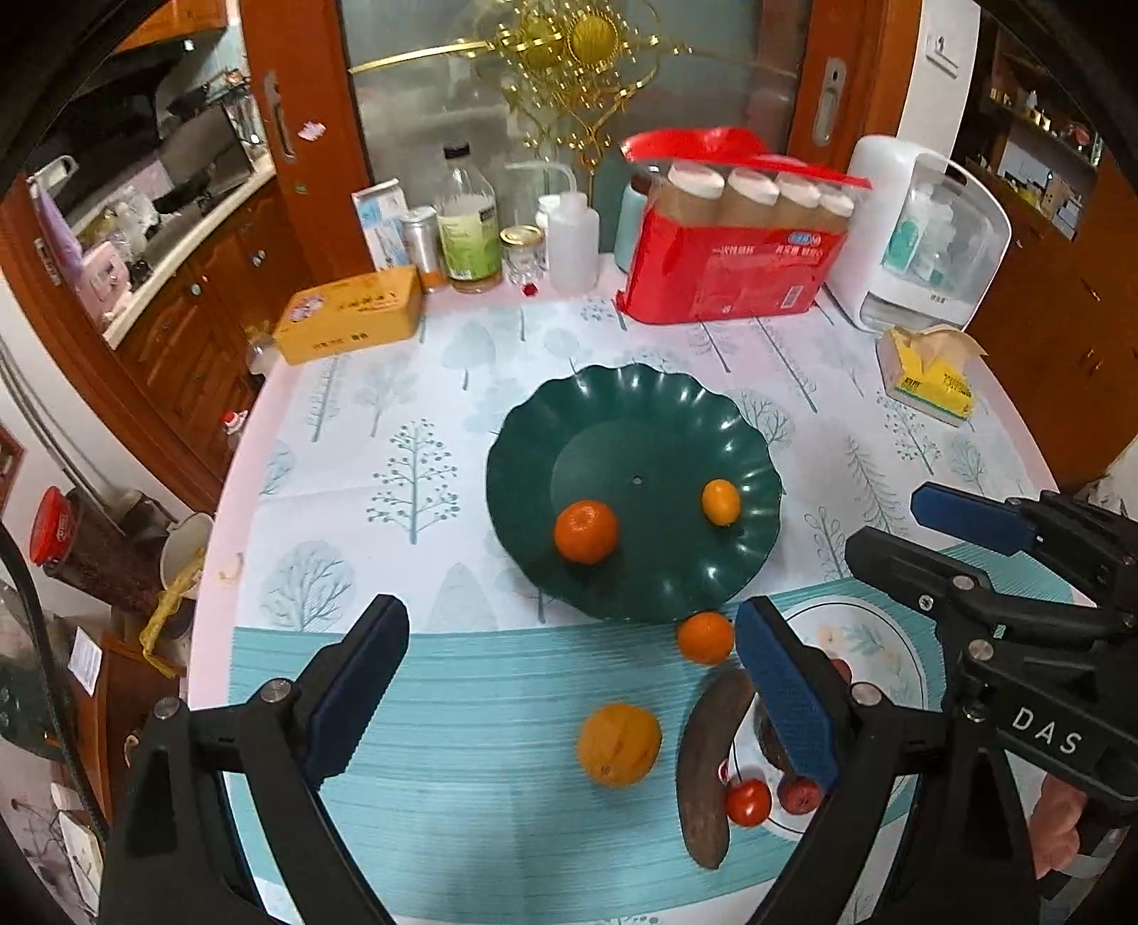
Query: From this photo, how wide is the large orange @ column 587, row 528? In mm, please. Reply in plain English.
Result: About 44mm, judging by the image.
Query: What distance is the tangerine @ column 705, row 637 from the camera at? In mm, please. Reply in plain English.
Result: It's roughly 262mm from the lens.
